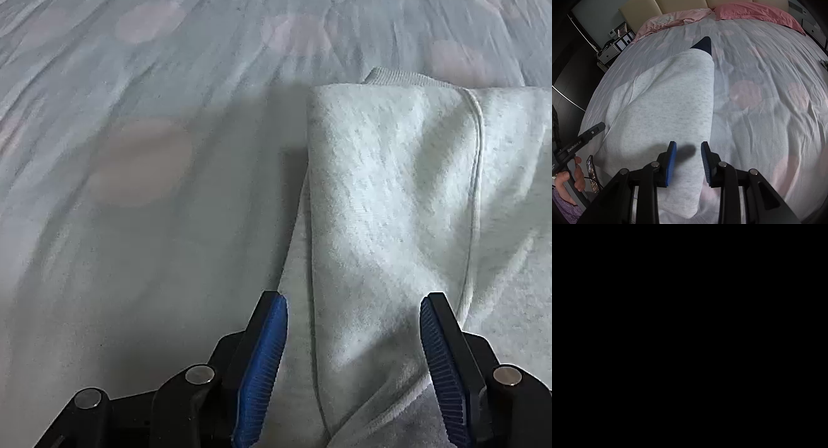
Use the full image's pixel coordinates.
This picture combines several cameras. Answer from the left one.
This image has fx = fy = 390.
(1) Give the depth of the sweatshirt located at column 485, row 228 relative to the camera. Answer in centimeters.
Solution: 14.7 cm, roughly.
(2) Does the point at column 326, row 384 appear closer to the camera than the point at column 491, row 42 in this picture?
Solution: yes
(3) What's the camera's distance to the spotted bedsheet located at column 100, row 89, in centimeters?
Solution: It's 24.6 cm away.
